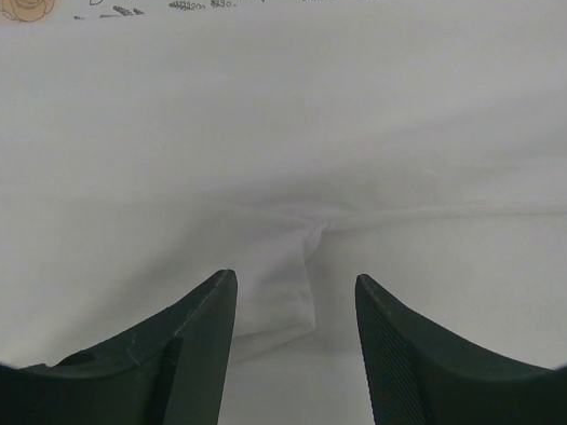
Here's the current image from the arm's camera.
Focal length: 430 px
Q1. depth from camera for pixel <284, 350>
Roughly is fine.
A1. 7 inches

Q2. Compute the depth of pixel <293, 290> in camera coordinates. Roughly is fine.
A2. 7 inches

Q3. Distance of pixel <433, 348> from the lens? Roughly is fine.
A3. 3 inches

Q4. Depth of pixel <211, 359> from the viewer? Roughly is fine.
A4. 4 inches

Q5. Find the depth of pixel <315, 334>. Roughly is fine.
A5. 7 inches

